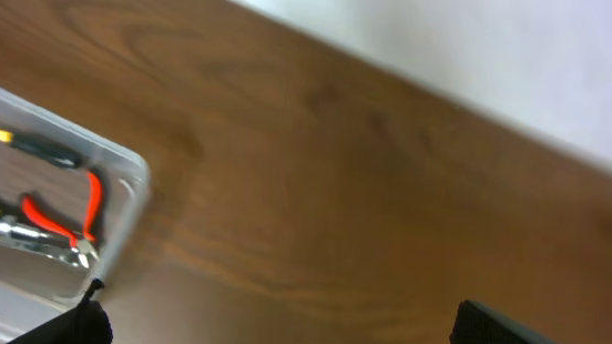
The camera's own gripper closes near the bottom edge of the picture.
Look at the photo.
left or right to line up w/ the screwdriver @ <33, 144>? left
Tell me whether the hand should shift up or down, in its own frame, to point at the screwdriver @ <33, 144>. down
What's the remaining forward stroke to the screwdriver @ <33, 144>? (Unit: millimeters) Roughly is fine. 307 mm
